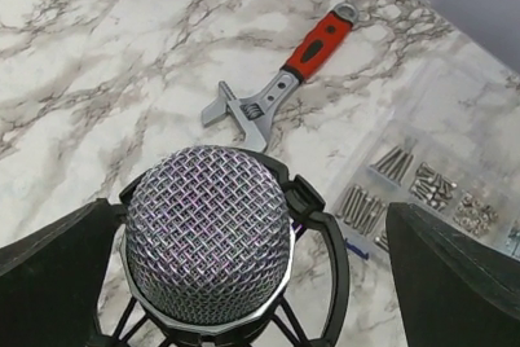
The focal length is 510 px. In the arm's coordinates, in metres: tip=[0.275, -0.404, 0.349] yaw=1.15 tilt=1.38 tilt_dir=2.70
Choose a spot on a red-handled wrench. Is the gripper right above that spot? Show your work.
Red-handled wrench: at (252, 113)
Spot straight below the gripper: (253, 216)
Gap right in the image ≈ 0.022 m
Gap up in the image ≈ 0.237 m
Image right, in the arm's axes = (cos(yaw), sin(yaw)) = (cos(1.15), sin(1.15)) = (0.408, 0.913)
Image up, in the arm's axes = (-sin(yaw), cos(yaw)) = (-0.913, 0.408)
Move = gap right * image right + gap up * image up = 0.022 * (0.408, 0.913) + 0.237 * (-0.913, 0.408) = (-0.207, 0.117) m
Goal = tip + move = (0.275, -0.404) + (-0.207, 0.117) = (0.068, -0.287) m
Distance to move = sqrt((-0.207)^2 + 0.117^2) = 0.238 m
Lined up (within 0.02 m)? 0.238 >= 0.02, so no
